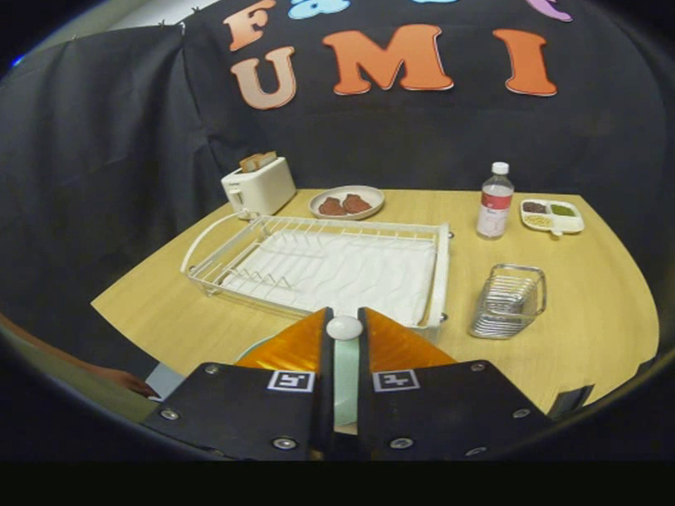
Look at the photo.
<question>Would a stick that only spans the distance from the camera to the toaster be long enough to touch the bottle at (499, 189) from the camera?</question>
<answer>yes</answer>
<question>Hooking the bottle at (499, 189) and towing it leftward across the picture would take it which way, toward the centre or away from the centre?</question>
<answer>toward the centre</answer>
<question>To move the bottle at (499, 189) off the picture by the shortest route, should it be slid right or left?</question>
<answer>right</answer>
